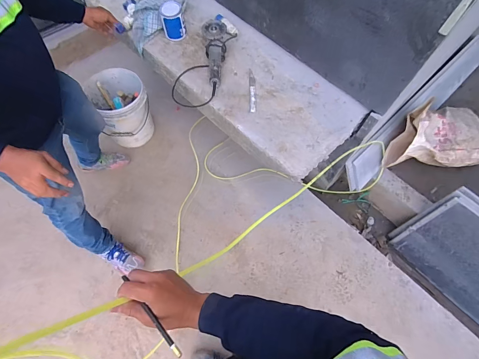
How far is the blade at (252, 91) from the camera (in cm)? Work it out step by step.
Endpoints: (251, 70), (252, 113)
True size: about 18.3 cm
Apparent size = sqrt((252 - 251)^2 + (113 - 70)^2) = 43 px
Focal length: about 280 px
Depth = focal length * true size / apparent size = 280 * 18.3 / 43 = 119.2 cm
